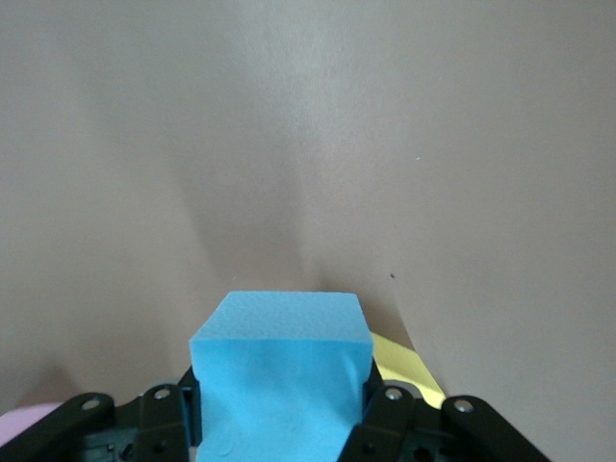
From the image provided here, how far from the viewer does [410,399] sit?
11.2 centimetres

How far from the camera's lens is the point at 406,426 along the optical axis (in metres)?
0.100

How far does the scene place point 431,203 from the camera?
26.4 centimetres

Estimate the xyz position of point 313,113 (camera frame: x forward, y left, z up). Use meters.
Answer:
(0.255, -0.002, 0.084)

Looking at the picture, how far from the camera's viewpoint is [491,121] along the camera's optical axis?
25.8 centimetres

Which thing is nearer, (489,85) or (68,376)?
(489,85)

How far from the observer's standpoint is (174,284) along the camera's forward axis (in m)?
0.269

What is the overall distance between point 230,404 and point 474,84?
25.0 centimetres

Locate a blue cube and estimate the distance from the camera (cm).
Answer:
(281, 375), 11.6 cm

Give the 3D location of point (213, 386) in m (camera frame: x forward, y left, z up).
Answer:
(0.117, 0.031, -0.048)

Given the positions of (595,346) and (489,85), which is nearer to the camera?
(489,85)

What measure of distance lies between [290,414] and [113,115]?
0.234m

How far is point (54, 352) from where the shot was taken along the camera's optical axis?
27.4cm

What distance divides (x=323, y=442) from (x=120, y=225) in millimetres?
214

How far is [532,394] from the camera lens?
283 mm

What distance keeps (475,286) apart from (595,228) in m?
0.095

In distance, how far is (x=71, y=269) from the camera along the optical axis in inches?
10.49

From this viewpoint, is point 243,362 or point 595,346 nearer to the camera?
point 243,362
